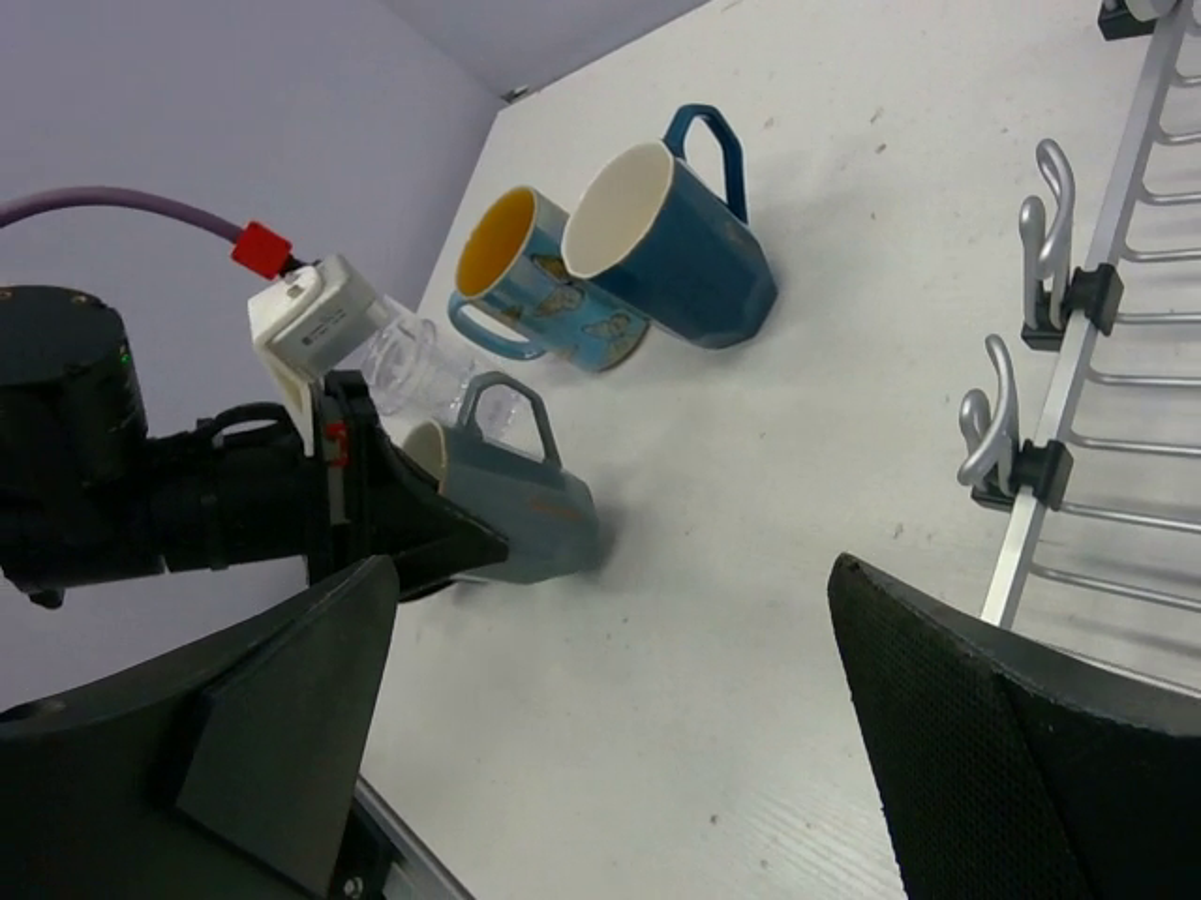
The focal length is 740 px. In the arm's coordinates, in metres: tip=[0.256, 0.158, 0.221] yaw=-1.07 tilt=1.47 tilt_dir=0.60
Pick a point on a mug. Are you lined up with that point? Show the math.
Mug: pixel (652, 235)
Where the gripper would land if lowered straight down: (1007, 715)
Offset right in the image ≈ -0.067 m
Offset up in the image ≈ 0.221 m
Image right, in the arm's axes = (cos(yaw), sin(yaw)) = (cos(-1.07), sin(-1.07)) = (0.480, -0.877)
Image up, in the arm's axes = (-sin(yaw), cos(yaw)) = (0.877, 0.480)
Move = offset right × image right + offset up × image up = -0.067 × (0.480, -0.877) + 0.221 × (0.877, 0.480) = (0.162, 0.165) m
Goal = tip + move = (0.256, 0.158) + (0.162, 0.165) = (0.418, 0.323) m
Distance to move = √(0.162² + 0.165²) = 0.231 m
Lined up (within 0.02 m)? 0.231 ≥ 0.02, so no
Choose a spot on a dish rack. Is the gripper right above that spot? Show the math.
Dish rack: pixel (1074, 310)
Where the gripper would land if lowered straight down: (1007, 715)
Offset right in the image ≈ 0.078 m
Offset up in the image ≈ 0.105 m
Image right, in the arm's axes = (cos(yaw), sin(yaw)) = (cos(-1.07), sin(-1.07)) = (0.480, -0.877)
Image up, in the arm's axes = (-sin(yaw), cos(yaw)) = (0.877, 0.480)
Move = offset right × image right + offset up × image up = 0.078 × (0.480, -0.877) + 0.105 × (0.877, 0.480) = (0.130, -0.018) m
Goal = tip + move = (0.256, 0.158) + (0.130, -0.018) = (0.386, 0.140) m
Distance to move = √(0.130² + (-0.018)²) = 0.131 m
Lined up (within 0.02 m)? 0.131 ≥ 0.02, so no
